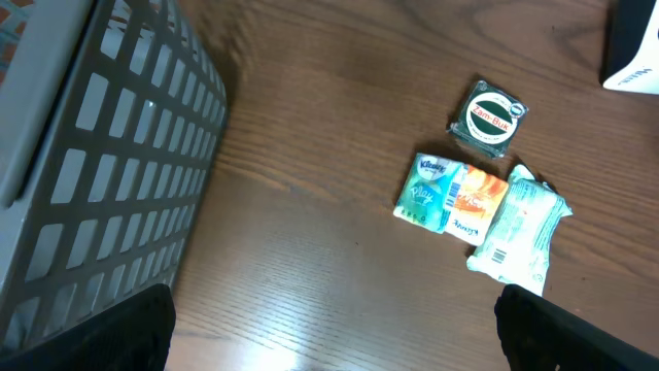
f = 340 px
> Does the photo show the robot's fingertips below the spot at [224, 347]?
no
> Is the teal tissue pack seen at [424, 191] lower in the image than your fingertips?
no
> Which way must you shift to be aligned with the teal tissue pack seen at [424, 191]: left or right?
right
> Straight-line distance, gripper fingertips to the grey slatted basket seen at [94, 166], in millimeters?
~149 mm
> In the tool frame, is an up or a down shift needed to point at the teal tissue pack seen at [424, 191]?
down
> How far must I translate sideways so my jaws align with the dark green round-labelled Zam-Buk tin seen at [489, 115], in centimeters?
16.9 cm to the right
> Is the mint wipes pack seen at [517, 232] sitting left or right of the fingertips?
right
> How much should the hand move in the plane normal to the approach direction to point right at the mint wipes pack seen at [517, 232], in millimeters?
195 mm to the right; 125 mm down
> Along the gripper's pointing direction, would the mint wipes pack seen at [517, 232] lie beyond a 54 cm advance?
no
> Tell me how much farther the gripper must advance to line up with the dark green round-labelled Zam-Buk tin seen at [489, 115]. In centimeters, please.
~28.5 cm
